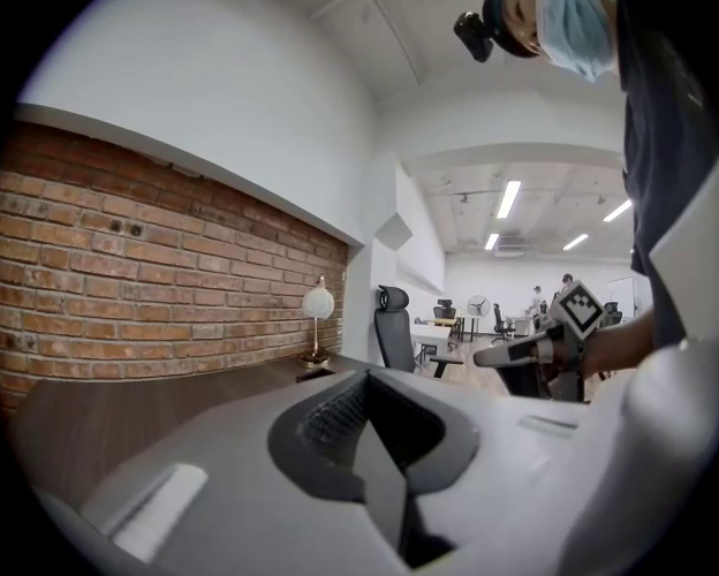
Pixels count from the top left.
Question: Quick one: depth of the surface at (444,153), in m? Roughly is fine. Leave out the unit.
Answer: 0.99

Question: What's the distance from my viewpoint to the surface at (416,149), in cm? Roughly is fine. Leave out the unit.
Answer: 107

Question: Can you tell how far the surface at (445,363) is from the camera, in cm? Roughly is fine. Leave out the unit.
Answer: 113

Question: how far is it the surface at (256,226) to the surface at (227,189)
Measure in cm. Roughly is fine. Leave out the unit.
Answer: 19

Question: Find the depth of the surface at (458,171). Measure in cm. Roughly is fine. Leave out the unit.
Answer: 222

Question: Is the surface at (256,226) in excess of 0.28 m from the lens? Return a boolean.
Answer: True

